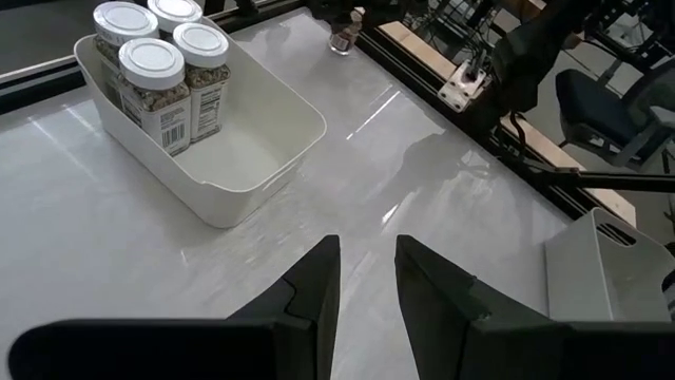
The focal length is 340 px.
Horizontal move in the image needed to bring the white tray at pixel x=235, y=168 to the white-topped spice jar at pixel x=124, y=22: left.
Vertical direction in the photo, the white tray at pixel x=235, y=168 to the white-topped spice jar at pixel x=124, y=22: up.
